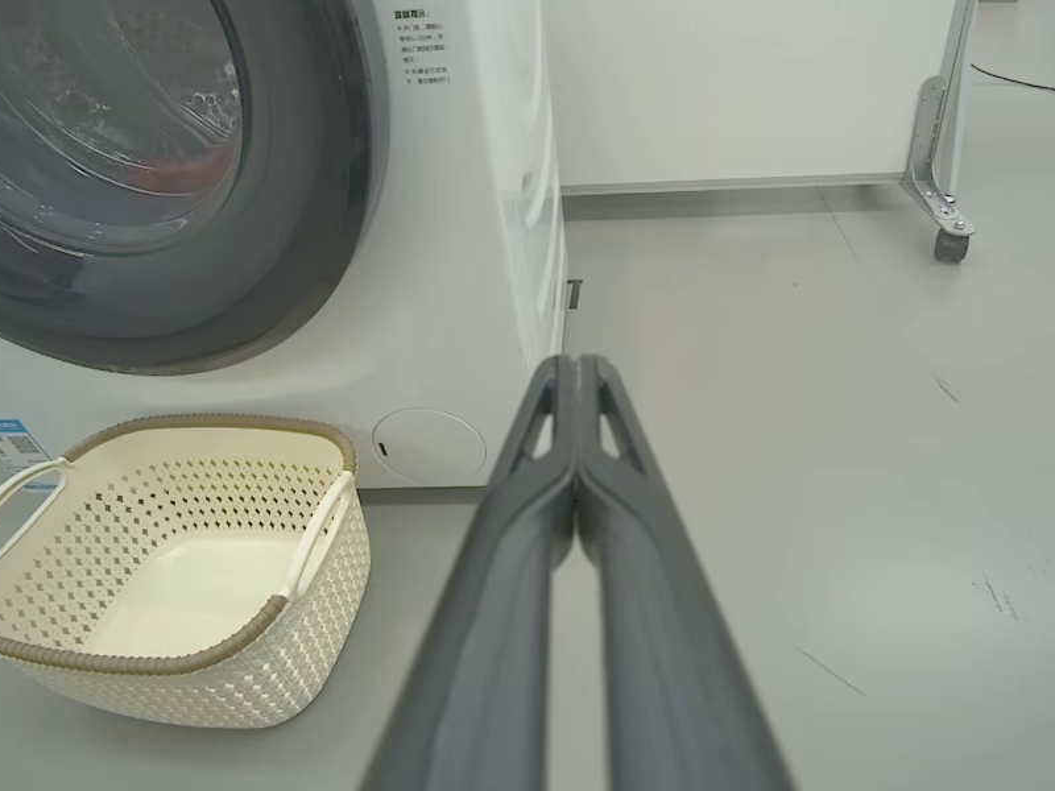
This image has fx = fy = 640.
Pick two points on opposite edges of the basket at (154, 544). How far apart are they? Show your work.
Physical size ≈ 24.2 cm
Edges: (140, 718), (165, 417)
Apparent size = √((165 - 140)² + (718 - 417)²) = 302 px
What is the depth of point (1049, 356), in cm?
73.5
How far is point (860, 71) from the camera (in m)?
0.92
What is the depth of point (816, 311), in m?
0.85
